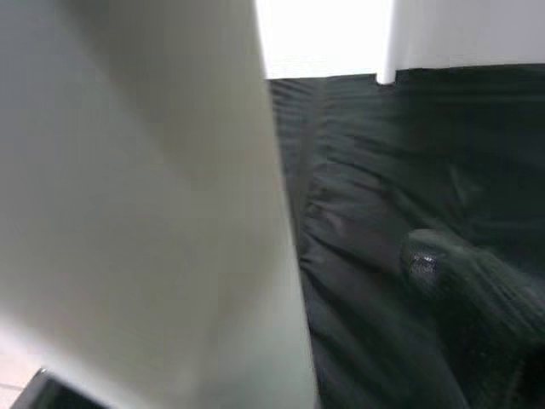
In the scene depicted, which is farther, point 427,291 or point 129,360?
point 427,291

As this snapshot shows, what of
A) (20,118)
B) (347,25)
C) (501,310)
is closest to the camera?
(20,118)

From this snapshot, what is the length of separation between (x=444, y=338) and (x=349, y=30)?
53.5cm

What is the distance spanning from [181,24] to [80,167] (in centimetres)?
2.5

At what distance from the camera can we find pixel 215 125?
54 millimetres

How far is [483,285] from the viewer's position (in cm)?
6.6

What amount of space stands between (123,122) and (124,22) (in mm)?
12

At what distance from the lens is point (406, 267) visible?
8.8 cm

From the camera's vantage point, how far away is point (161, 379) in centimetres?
4.7

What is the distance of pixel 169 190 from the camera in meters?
0.048

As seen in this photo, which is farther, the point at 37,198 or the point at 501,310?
the point at 501,310

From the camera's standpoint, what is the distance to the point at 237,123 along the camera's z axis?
2.27 inches

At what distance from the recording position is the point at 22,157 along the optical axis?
3.9cm

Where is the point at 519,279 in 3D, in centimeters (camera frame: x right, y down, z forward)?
(4.6, 1.4, 6.5)

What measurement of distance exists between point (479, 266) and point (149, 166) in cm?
6.4

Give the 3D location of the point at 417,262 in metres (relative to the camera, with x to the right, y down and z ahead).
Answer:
(0.035, 0.014, 0.083)

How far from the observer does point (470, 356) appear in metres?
0.067

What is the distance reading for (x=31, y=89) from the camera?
38mm

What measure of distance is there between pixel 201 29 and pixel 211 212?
0.091ft

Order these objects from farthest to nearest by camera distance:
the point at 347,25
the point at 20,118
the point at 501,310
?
the point at 347,25
the point at 501,310
the point at 20,118

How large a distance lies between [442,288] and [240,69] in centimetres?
6.0

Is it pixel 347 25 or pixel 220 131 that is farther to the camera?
pixel 347 25

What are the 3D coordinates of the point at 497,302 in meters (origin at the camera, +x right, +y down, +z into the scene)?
(0.040, 0.018, 0.062)
